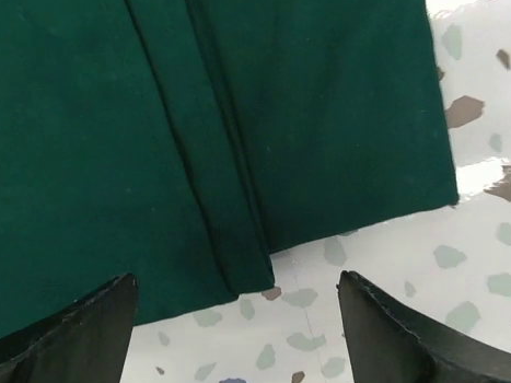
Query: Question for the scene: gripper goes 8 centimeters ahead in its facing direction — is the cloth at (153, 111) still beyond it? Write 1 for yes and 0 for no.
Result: 0
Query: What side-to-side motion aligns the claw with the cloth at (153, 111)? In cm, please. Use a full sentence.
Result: Lining my fingers up with the cloth at (153, 111) takes a sideways move of 3.4 centimeters to the left.
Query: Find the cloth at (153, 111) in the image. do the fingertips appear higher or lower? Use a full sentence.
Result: The fingertips are lower in the image.
